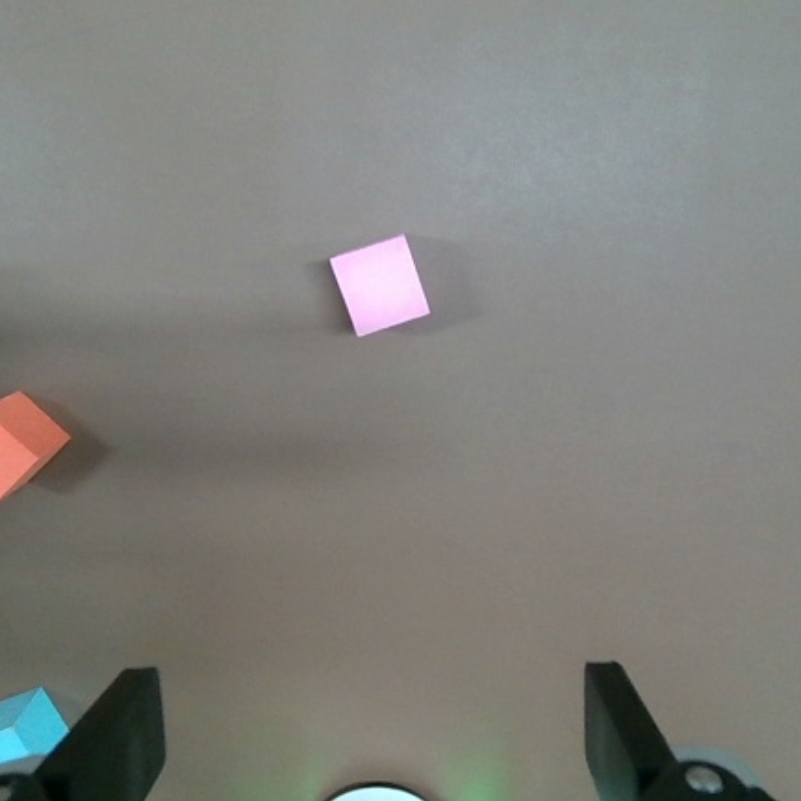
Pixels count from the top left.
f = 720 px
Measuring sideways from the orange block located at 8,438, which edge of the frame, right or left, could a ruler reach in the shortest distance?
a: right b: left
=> b
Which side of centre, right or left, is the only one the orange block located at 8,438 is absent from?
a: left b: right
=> b
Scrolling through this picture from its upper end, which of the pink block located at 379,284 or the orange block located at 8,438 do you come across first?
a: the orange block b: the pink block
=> b
